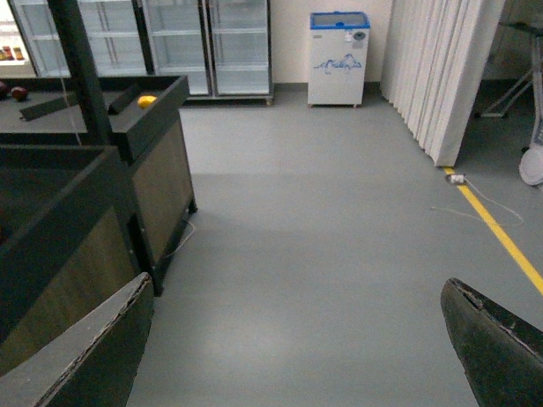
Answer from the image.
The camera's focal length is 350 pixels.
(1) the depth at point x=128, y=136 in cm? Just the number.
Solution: 97.6
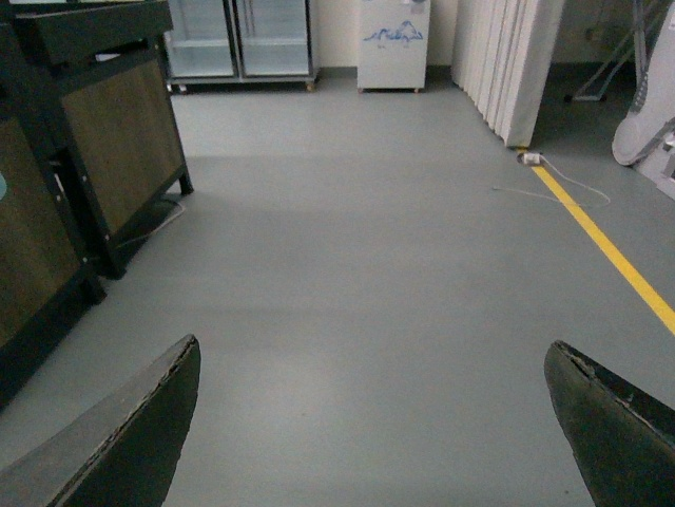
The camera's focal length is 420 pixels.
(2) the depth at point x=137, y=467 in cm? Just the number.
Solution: 7.4
